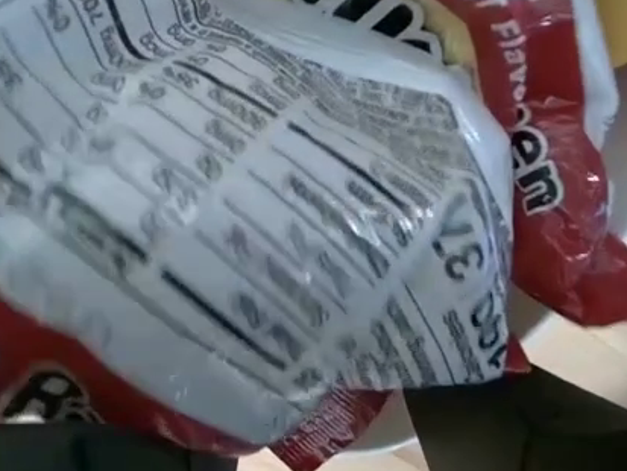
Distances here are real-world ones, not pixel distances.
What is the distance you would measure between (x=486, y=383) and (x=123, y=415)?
4.8 centimetres

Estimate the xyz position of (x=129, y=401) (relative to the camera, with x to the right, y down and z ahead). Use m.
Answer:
(-0.020, 0.018, 0.052)

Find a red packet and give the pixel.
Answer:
(167, 221)

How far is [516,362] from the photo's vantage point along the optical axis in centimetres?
7.2

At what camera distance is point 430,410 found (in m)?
0.087

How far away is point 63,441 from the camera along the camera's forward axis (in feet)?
0.112

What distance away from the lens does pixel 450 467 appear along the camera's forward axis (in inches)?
3.23

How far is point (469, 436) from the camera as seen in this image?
0.075 m

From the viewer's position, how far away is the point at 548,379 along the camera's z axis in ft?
0.234

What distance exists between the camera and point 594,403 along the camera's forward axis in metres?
0.065

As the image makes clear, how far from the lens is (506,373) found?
0.231ft

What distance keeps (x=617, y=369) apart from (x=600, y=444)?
189 mm

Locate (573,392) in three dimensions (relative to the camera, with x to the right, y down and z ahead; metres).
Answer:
(0.034, 0.021, 0.066)
